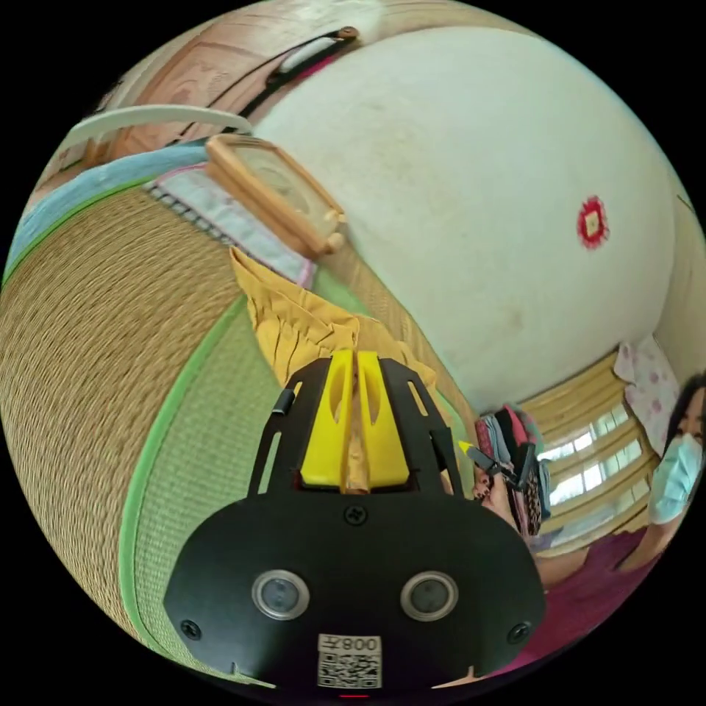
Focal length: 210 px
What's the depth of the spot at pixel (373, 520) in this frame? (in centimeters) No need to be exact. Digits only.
5
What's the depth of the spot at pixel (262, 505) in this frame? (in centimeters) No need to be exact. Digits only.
5
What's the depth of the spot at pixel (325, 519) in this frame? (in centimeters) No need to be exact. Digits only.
5
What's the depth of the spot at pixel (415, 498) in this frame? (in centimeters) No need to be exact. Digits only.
5
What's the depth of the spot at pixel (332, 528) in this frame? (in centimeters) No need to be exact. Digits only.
4
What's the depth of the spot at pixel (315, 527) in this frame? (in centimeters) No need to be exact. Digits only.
4
